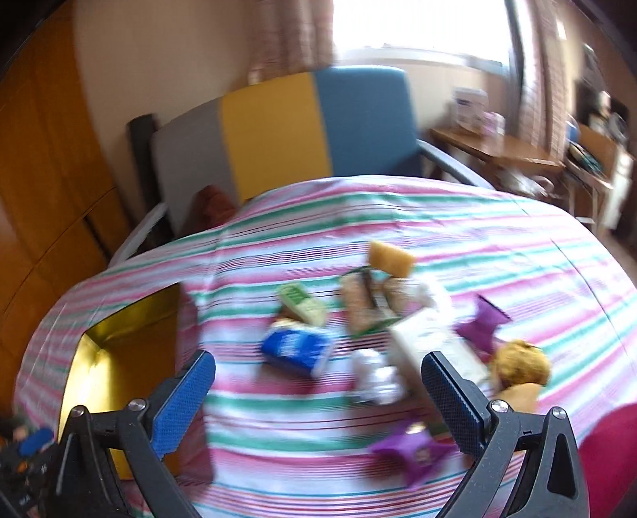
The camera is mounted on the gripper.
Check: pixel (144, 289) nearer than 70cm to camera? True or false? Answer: true
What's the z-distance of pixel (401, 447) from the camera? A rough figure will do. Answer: 15cm
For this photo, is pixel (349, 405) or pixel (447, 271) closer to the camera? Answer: pixel (349, 405)
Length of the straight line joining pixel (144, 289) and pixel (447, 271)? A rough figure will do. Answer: 58cm
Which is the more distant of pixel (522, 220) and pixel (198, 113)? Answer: pixel (198, 113)
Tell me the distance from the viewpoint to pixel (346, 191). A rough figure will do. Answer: 48cm
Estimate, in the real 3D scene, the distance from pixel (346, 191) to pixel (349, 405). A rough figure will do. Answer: 38cm
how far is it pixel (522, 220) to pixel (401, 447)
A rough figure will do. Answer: 53cm
